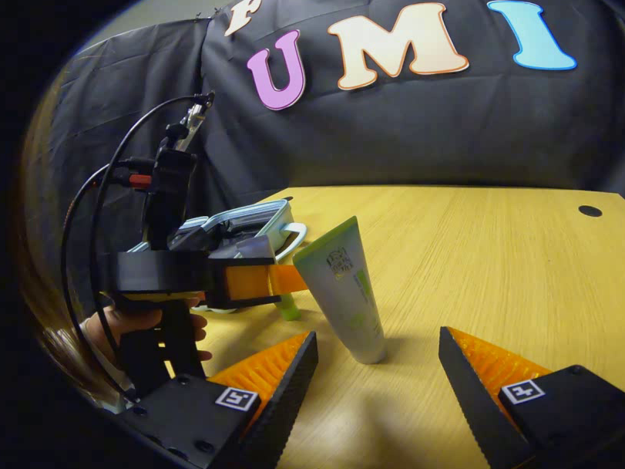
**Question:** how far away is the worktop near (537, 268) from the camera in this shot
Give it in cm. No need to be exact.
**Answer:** 22 cm

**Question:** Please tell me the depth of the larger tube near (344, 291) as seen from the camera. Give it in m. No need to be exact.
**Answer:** 0.16 m

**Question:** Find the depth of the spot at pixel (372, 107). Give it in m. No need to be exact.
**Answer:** 0.59 m

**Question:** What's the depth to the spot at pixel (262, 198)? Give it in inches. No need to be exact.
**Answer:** 44 in

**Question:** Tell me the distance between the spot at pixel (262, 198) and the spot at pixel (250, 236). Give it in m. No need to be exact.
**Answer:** 0.56 m

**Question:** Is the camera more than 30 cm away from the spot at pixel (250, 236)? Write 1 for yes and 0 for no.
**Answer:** 1

